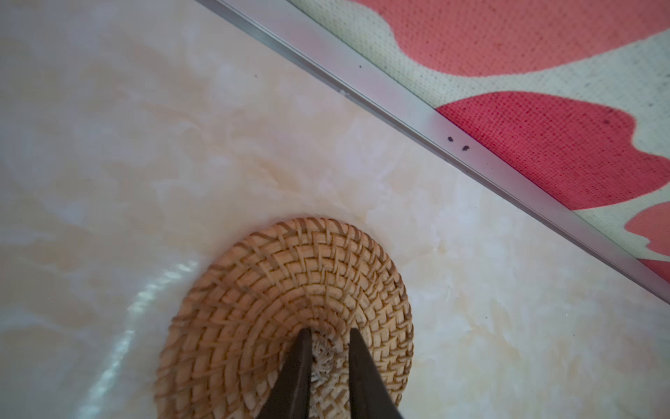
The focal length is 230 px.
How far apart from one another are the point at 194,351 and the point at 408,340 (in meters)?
0.094

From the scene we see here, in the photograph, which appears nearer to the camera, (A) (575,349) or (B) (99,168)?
(B) (99,168)

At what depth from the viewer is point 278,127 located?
102 millimetres

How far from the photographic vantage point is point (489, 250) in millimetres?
150

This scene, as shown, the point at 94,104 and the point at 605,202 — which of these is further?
the point at 605,202

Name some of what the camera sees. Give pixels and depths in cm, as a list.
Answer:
- metal strip [417,116]: 15.3 cm

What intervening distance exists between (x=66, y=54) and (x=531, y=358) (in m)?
0.283

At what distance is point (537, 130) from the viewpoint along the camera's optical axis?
6.06 inches

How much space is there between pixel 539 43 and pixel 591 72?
0.030 metres

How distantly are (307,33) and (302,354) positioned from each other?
0.460 ft

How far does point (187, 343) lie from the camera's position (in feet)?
0.273

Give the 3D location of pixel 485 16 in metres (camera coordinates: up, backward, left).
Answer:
(0.080, -0.105, -0.069)

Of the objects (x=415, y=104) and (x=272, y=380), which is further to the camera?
(x=415, y=104)

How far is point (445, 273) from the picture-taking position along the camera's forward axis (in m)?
0.135

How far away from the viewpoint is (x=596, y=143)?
148 millimetres

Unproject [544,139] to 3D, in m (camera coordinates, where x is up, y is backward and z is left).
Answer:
(0.042, -0.159, -0.145)

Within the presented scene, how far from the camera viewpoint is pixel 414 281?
12.6 centimetres

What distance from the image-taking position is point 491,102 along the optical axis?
5.72 inches
